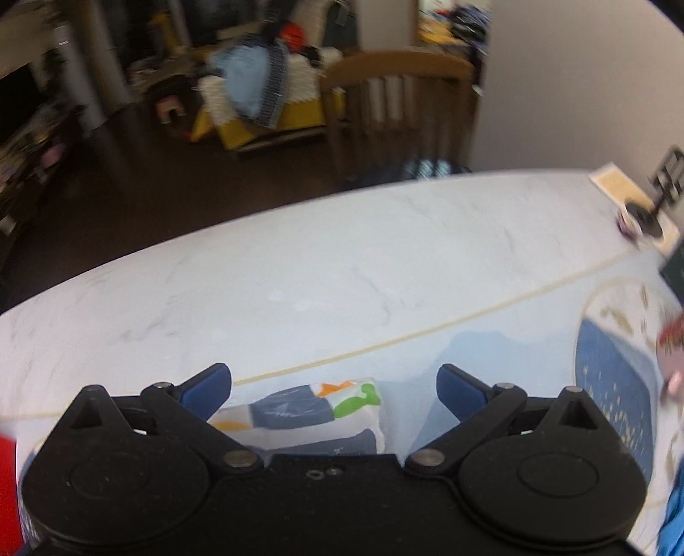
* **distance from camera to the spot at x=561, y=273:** 262 mm
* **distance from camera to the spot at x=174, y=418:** 68 mm
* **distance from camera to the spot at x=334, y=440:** 158 mm
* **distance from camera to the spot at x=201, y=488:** 45 mm
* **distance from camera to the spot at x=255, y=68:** 1151 mm
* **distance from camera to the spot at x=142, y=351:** 257 mm
